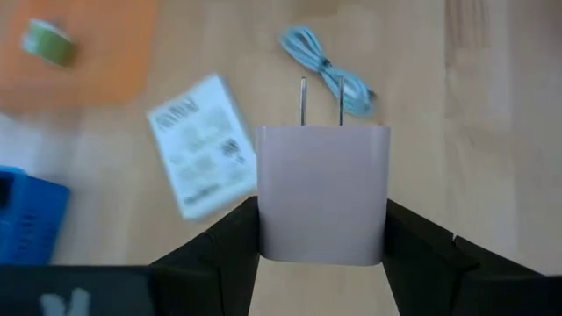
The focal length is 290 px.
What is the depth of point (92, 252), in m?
0.279
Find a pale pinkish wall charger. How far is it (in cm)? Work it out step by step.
Pixel: (322, 193)
Opposite edges: (257, 168), (387, 174)
Apparent size = sqrt((387 - 257)**2 + (174 - 168)**2) = 130 px
Real size ~ 4.1 cm
Depth = focal length * real size / apparent size = 290 * 4.1 / 130 = 9.1 cm
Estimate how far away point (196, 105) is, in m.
0.271
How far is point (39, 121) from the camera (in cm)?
33.7
